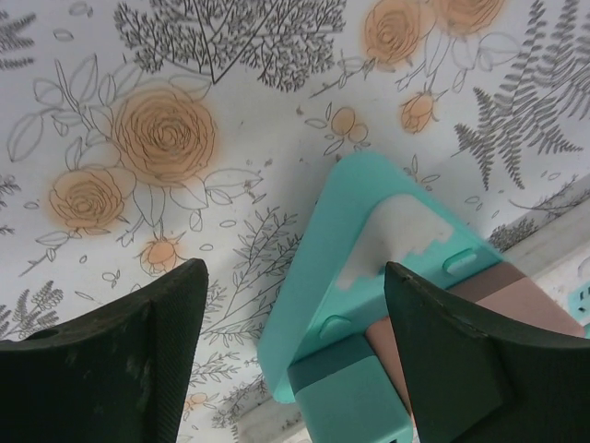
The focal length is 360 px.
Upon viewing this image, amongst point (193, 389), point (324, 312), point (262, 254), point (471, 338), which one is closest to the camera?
point (471, 338)

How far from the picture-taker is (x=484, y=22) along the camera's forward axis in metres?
0.165

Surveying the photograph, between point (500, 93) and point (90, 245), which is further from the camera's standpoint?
point (500, 93)

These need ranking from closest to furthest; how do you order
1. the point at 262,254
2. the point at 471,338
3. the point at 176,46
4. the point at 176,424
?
1. the point at 471,338
2. the point at 176,424
3. the point at 176,46
4. the point at 262,254

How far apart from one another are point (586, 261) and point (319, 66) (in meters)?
0.200

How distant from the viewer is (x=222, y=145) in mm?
155

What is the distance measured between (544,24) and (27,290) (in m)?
0.271

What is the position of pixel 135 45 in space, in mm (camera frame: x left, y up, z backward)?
(56, 64, -130)

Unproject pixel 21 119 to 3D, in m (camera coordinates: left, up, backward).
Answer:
(0.098, 0.037, -0.129)

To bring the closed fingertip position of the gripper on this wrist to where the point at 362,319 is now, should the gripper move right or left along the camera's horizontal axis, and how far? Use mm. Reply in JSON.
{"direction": "right", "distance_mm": 32}

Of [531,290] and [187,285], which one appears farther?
[531,290]

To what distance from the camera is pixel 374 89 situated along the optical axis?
0.164 meters

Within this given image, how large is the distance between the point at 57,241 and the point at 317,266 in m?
0.111

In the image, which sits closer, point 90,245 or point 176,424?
point 176,424

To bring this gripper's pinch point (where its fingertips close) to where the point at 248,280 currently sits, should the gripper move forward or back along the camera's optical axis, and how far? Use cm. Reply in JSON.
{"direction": "forward", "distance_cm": 3.9}

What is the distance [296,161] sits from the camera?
167mm

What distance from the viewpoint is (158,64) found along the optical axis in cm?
13.5

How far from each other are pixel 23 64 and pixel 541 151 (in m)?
0.254

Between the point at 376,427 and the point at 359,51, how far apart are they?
6.16 inches

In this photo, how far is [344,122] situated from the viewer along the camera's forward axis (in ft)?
0.545

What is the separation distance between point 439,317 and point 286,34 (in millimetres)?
119

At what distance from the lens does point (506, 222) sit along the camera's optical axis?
0.226m

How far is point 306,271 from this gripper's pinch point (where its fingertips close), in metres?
0.014

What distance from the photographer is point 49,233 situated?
149mm

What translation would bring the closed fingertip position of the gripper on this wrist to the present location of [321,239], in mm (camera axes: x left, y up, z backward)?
(-11, 11, -5)

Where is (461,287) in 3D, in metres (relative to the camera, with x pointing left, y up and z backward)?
(-0.083, -0.032, -0.175)

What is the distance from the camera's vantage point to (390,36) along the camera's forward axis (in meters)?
0.155
